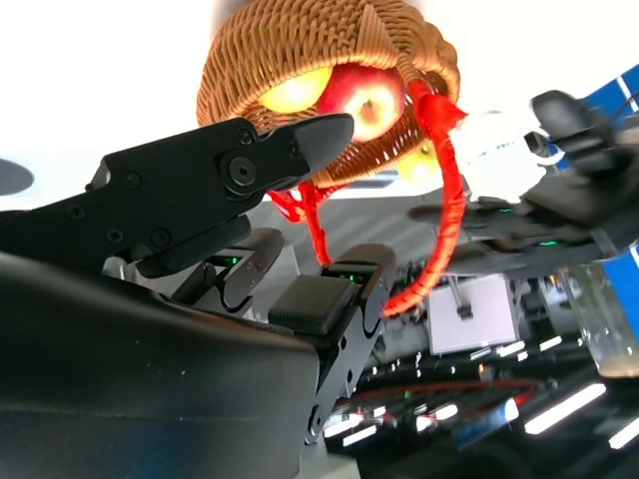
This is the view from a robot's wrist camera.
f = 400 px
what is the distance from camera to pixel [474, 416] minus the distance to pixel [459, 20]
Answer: ~12.8 feet.
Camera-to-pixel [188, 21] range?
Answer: ~0.9 feet.
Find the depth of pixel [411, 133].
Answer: ~1.2 feet.
